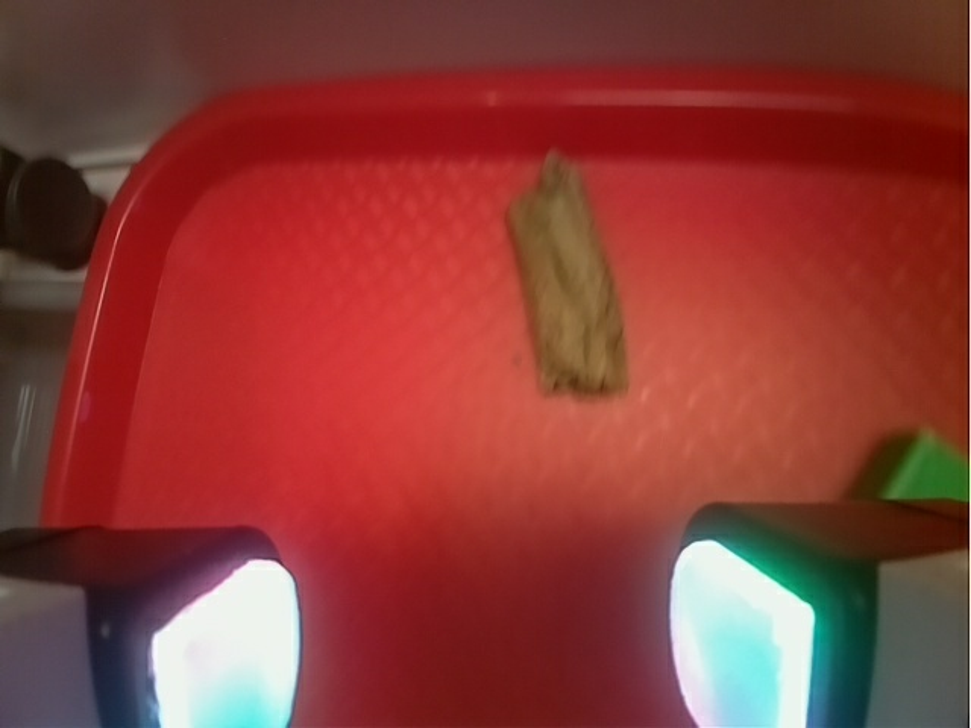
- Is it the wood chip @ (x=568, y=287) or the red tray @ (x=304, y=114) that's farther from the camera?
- The red tray
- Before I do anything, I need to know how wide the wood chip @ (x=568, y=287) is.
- 2.4 cm
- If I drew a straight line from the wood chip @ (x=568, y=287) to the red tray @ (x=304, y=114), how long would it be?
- 10.0 cm
